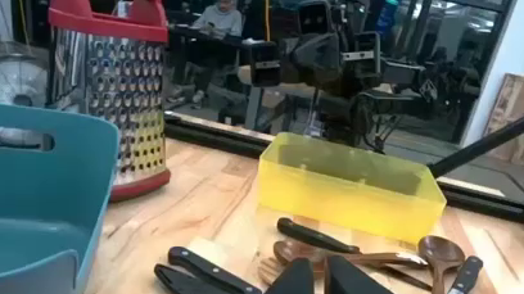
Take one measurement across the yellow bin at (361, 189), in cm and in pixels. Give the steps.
Actual size ~ 24.6 cm
Edges: (260, 164), (442, 210)
Size in pixels = sqrt((442 - 260)**2 + (210 - 164)**2) = 188 px
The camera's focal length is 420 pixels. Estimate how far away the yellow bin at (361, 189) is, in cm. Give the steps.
Depth = focal length * actual size / size in pixels = 420 * 24.6 / 188 = 55.0 cm
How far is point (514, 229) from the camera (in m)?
0.699
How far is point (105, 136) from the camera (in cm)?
38.3
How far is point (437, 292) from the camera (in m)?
0.456
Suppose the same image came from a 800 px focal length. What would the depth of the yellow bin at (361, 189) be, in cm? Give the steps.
Depth = focal length * actual size / size in pixels = 800 * 24.6 / 188 = 104.7 cm
